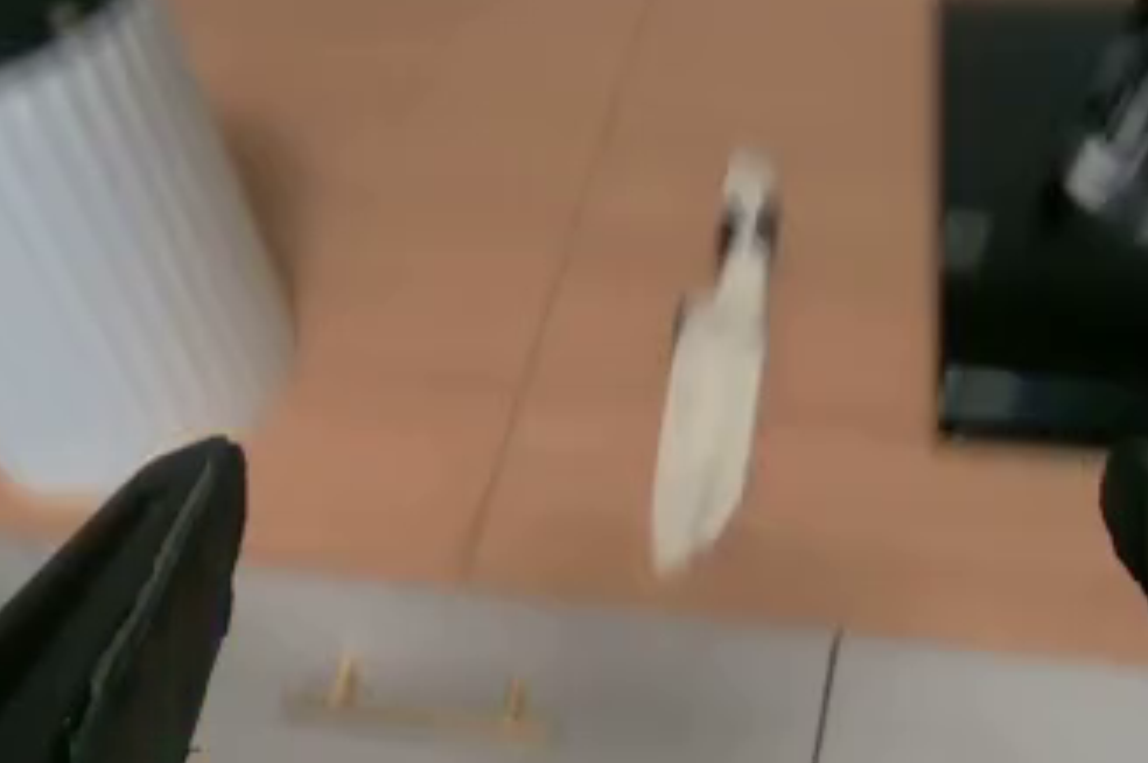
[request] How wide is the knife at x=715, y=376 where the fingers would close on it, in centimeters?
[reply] 4.0
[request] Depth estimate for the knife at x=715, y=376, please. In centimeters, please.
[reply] 50.2
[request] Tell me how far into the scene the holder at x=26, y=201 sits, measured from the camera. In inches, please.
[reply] 15.7
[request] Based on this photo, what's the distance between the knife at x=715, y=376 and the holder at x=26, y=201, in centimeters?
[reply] 27.8
